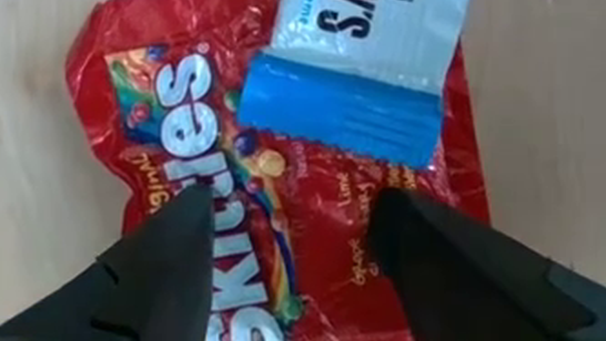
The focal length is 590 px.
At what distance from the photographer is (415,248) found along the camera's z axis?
96mm

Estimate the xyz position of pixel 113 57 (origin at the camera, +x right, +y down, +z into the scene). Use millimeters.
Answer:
(-34, -21, 104)

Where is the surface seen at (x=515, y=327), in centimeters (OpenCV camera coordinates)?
(2.3, 1.7, 6.9)

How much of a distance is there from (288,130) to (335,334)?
0.131 ft

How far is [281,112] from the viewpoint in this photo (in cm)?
10.1

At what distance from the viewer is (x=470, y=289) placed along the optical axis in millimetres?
78

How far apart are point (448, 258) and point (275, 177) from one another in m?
0.036

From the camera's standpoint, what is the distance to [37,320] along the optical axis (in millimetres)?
62

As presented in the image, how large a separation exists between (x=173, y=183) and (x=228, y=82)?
0.068ft

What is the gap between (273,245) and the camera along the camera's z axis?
110 mm

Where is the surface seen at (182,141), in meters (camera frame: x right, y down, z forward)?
(-0.022, -0.005, 0.106)

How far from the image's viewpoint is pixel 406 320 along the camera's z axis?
0.103 meters

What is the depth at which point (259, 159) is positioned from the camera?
10.7 centimetres

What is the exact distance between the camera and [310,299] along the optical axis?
0.368 ft

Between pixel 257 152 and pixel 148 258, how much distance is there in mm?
35

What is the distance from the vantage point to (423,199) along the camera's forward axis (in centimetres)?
10.1

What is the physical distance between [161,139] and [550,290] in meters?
0.068
